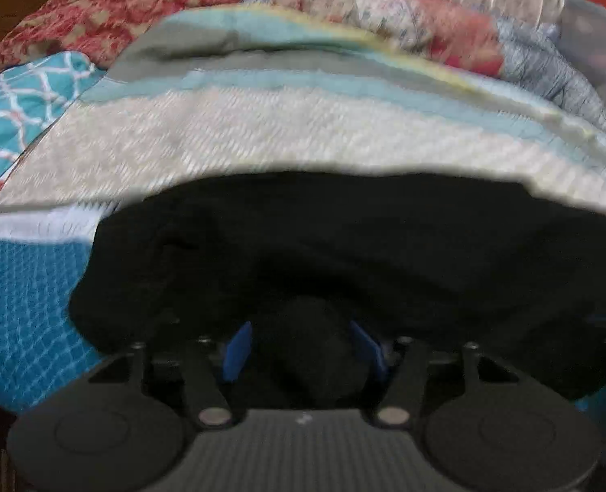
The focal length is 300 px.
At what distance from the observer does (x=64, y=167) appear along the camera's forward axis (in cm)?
28.3

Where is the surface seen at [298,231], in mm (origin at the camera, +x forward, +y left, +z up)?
(164, 2, 8)

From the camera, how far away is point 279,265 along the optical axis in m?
0.15

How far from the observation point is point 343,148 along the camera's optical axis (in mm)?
298

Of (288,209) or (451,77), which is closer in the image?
(288,209)

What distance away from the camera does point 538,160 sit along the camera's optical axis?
0.34 m

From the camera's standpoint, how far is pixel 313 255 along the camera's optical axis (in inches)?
6.06

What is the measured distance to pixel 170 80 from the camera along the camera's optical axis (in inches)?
17.25

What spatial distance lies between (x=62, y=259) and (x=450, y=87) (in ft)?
2.16

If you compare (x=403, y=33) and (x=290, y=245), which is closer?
(x=290, y=245)

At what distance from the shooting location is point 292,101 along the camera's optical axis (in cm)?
37.0

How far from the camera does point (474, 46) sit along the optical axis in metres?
0.51

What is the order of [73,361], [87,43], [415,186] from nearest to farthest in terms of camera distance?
[73,361] < [415,186] < [87,43]

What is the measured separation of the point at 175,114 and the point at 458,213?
1.143 feet

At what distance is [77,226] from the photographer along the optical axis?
211mm

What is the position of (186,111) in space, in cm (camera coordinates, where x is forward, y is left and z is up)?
(34.6, 15.1, 17.7)

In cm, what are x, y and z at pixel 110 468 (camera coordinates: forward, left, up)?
(3.6, 3.7, -4.2)

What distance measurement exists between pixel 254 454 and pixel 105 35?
827 mm

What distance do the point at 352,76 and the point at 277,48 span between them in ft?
0.62

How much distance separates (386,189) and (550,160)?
14.22 inches

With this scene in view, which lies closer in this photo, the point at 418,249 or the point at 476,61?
the point at 418,249

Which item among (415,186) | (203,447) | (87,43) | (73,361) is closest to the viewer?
(203,447)

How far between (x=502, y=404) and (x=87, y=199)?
330 millimetres
